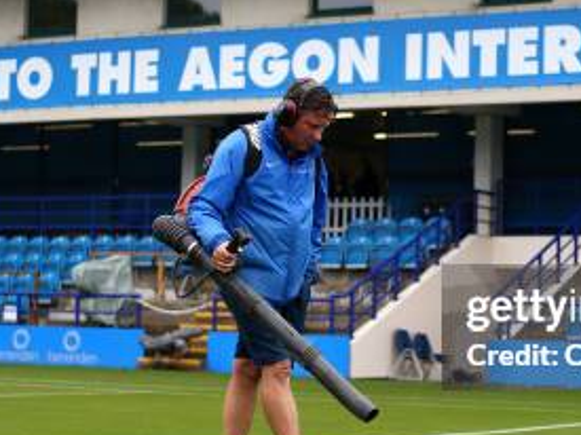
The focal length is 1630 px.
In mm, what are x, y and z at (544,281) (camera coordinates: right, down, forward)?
(4343, 1104, 27833)

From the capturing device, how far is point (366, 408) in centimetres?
824

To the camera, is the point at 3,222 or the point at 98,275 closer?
the point at 98,275

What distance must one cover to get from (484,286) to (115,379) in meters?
5.80

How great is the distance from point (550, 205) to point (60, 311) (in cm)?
985

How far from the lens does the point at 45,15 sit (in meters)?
36.6

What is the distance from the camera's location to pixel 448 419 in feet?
54.0

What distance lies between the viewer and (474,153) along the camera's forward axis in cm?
3269

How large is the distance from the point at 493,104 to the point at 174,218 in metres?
22.0

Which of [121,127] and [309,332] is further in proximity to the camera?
[121,127]

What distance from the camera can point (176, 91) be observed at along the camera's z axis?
33449 mm

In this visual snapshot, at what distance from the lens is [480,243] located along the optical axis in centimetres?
3071

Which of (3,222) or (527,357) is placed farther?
(3,222)

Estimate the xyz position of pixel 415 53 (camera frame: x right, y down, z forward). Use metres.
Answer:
(2.35, -3.09, 30.62)

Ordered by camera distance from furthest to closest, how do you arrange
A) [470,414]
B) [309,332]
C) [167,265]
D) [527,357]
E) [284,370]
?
[167,265] → [309,332] → [527,357] → [470,414] → [284,370]

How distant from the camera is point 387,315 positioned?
2696cm

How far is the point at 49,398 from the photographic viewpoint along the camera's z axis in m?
19.1

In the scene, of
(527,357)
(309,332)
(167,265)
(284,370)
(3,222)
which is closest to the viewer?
(284,370)

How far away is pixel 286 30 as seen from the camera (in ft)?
105

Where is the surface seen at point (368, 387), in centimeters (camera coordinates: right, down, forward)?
(114, 249, 2385)

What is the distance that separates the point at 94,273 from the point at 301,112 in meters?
23.7

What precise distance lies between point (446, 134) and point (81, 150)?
9.67 meters

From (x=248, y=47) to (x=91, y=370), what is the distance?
795 centimetres
